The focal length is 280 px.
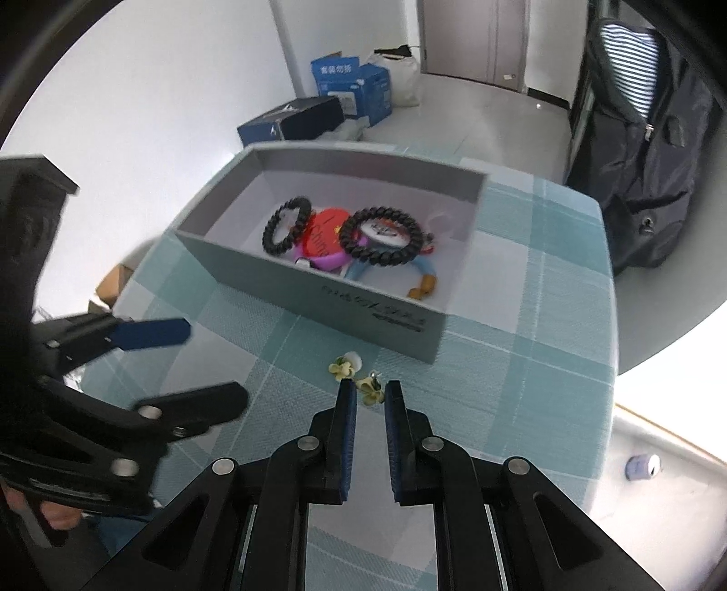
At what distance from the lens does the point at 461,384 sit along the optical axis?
145mm

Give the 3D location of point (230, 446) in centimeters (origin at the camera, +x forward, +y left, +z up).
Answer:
(14.2, 8.7, -8.0)

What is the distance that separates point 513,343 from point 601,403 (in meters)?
0.073

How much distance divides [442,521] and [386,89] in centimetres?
151.0

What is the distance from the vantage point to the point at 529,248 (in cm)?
17.9

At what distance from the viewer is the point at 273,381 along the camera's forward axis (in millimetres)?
159

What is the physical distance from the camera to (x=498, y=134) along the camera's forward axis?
1.028m

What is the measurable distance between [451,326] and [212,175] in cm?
107.4

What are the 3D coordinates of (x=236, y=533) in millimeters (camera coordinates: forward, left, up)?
(51, 36, -58)

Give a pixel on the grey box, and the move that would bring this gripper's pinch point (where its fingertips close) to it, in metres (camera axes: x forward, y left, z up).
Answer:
(317, 291), offset (-0.001, 0.026, 0.048)

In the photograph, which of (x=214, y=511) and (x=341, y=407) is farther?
(x=341, y=407)

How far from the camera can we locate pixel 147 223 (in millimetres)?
684

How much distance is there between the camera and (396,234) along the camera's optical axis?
0.176m

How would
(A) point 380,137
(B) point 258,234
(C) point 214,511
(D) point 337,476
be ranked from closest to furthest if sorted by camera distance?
1. (C) point 214,511
2. (D) point 337,476
3. (B) point 258,234
4. (A) point 380,137

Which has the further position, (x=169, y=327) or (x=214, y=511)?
(x=169, y=327)

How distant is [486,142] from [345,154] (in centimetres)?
118.6

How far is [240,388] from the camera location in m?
0.108

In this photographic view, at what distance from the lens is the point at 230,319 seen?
184 millimetres
